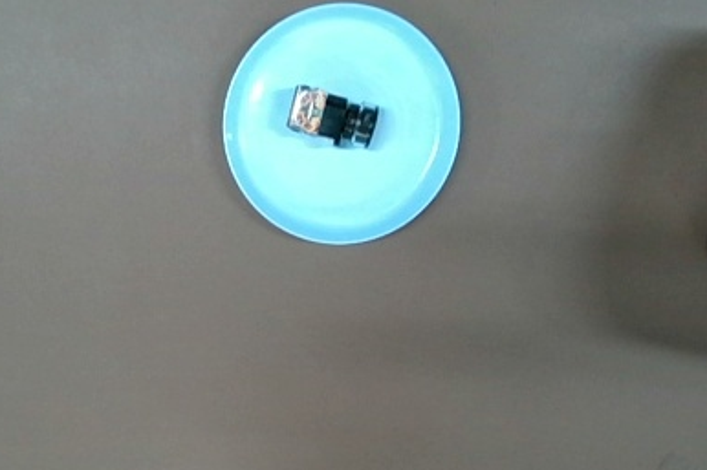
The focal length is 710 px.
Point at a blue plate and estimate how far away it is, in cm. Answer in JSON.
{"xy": [330, 194], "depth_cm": 58.2}
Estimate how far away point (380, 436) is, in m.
0.631
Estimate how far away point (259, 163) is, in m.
0.577
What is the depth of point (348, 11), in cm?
54.3
